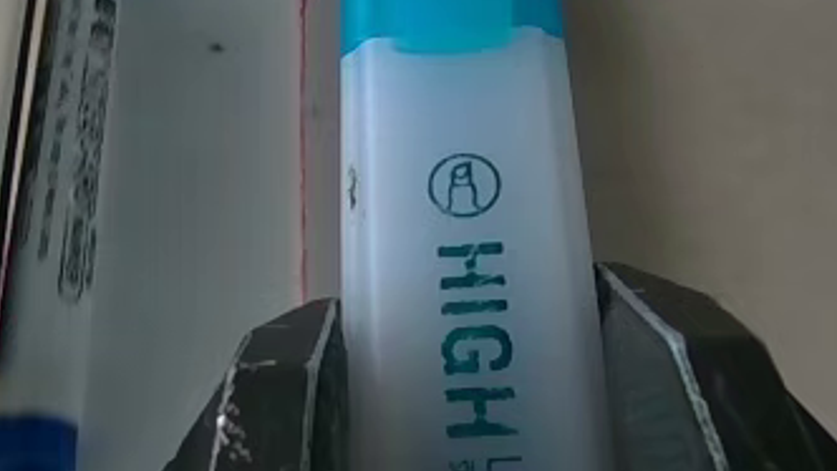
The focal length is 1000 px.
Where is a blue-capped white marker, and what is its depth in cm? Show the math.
Pixel: (36, 389)
Endpoints: (22, 147), (105, 158)
Size in the image = √((105 - 22)² + (158 - 147)²) = 84 px
Actual size ≈ 1.3 cm
Depth = focal length × actual size / size in the image = 1000 × 1.3 / 84 = 15.5 cm
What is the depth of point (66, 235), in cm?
15.5
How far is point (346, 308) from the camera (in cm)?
10.0
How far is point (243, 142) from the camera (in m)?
0.18
